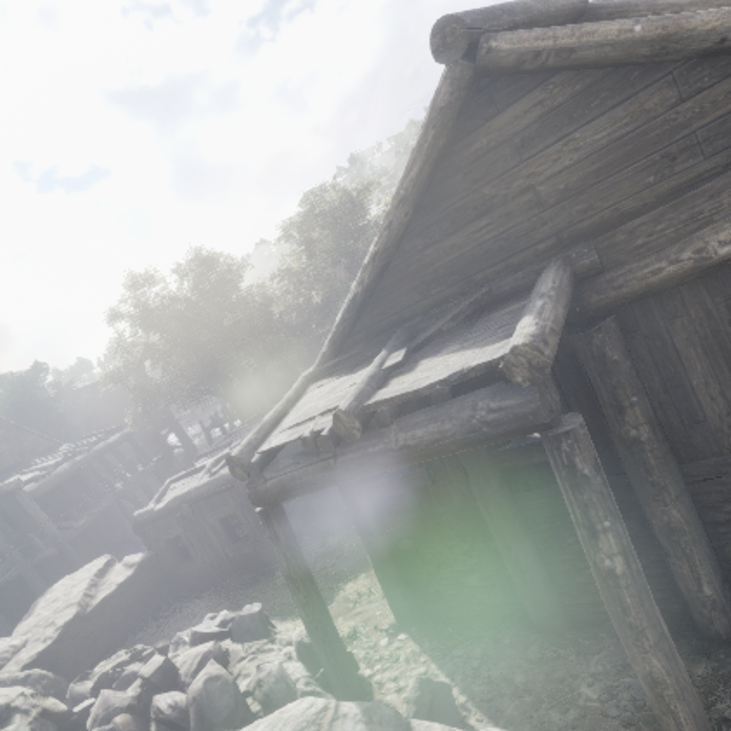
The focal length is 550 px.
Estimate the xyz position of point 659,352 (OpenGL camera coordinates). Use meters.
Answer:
(3.34, 0.08, -6.93)

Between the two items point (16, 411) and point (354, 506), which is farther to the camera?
point (16, 411)

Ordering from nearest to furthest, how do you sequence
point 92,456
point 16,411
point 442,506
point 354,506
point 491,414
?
1. point 491,414
2. point 442,506
3. point 354,506
4. point 92,456
5. point 16,411

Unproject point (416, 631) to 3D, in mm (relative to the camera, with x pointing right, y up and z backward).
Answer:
(895, -4770, -9507)

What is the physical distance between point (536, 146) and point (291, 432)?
456 centimetres

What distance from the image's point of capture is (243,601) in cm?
1380

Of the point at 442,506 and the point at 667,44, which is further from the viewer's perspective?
the point at 442,506

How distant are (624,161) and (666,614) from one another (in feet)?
18.9

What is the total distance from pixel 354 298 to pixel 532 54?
11.8 ft

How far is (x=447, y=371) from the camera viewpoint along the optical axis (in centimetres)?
620

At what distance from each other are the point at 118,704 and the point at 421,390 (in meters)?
7.83

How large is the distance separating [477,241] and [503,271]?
0.51 metres

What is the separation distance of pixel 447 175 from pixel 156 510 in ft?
42.8

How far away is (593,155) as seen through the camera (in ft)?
22.0

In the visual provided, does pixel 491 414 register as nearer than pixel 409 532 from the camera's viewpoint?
Yes

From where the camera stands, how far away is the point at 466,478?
8.55 meters

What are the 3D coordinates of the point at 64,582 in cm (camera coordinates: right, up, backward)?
(-962, -695, -1599)

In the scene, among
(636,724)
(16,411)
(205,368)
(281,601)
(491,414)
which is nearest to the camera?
(491,414)

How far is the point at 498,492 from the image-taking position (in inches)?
318

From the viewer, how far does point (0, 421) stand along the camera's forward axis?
23.8 meters

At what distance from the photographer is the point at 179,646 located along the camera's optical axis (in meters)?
11.2

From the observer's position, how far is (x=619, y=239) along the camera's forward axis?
22.5ft

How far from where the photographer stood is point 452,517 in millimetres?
8863
